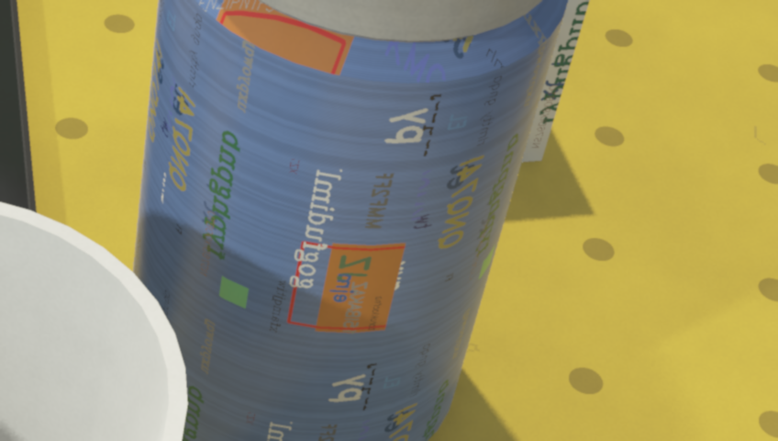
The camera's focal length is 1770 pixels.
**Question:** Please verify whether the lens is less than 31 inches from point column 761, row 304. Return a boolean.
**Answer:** True

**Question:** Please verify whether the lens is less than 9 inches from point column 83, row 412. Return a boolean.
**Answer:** False

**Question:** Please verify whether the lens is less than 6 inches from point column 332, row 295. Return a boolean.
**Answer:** False

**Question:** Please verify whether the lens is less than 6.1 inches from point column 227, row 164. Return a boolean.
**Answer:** False

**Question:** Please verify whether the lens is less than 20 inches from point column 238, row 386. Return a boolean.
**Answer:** True

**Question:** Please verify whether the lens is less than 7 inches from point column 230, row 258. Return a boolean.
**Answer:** False

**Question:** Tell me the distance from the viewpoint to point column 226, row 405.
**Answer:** 14.7 inches from the camera.

